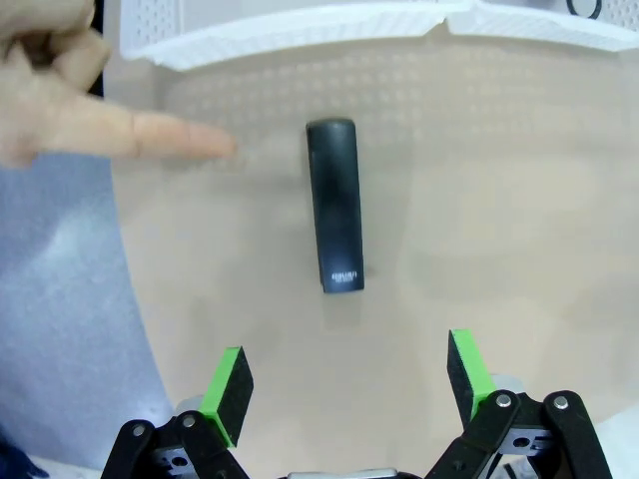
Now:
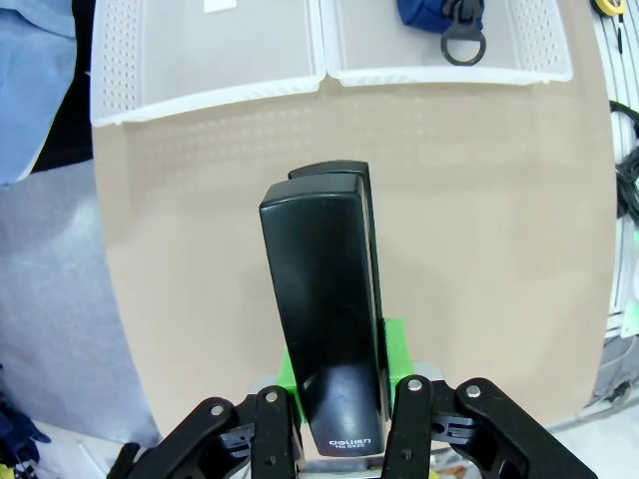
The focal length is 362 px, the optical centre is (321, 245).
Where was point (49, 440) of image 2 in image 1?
[47, 475]
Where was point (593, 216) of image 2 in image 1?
out of view
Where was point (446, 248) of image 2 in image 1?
[564, 224]
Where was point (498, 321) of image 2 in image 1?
[605, 301]
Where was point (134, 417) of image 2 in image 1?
hidden
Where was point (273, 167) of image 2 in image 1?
[372, 126]
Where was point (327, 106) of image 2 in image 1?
[434, 54]
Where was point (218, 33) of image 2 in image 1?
out of view
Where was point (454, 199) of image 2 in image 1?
[569, 167]
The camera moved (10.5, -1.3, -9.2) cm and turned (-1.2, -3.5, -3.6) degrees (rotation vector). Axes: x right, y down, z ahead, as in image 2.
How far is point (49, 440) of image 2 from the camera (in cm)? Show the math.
Match in image 1: (47, 475)
Lens distortion: too large to triangulate
Depth ~ 167.5 cm
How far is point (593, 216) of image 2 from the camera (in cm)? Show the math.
Match in image 1: out of view, so can't triangulate
Depth ~ 32.8 cm
